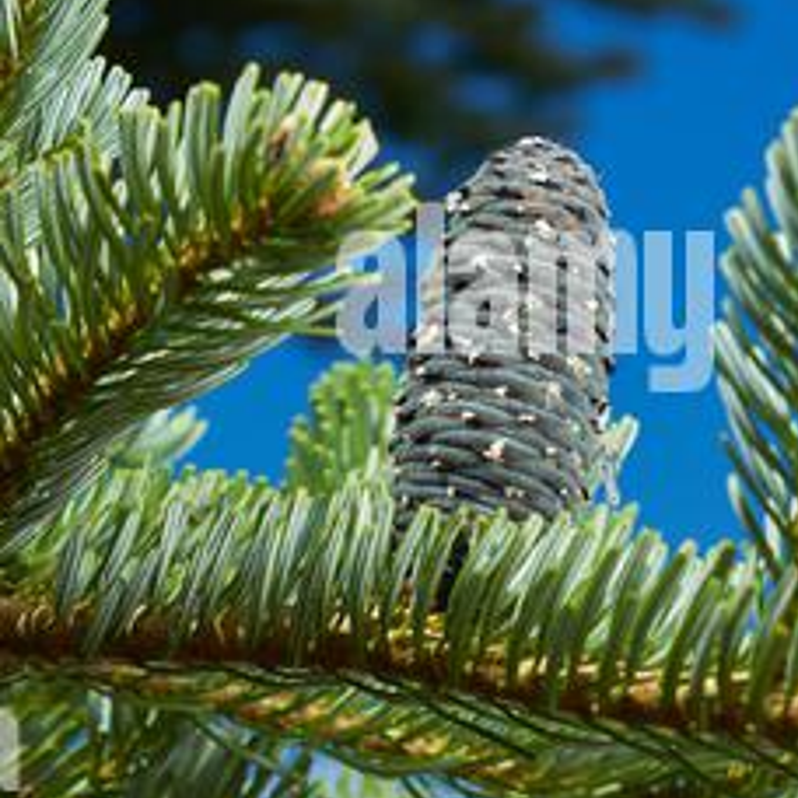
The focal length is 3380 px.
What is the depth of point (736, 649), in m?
0.621
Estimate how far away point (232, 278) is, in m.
0.632
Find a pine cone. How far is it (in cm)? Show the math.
Pixel: (512, 344)
Opposite edges: (484, 509), (547, 141)
Apparent size = sqrt((547 - 484)^2 + (509 - 141)^2) = 373 px
True size: about 7.9 cm
Distance from the camera = focal length * true size / apparent size = 3380 * 7.9 / 373 = 71.6 cm
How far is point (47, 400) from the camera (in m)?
0.664
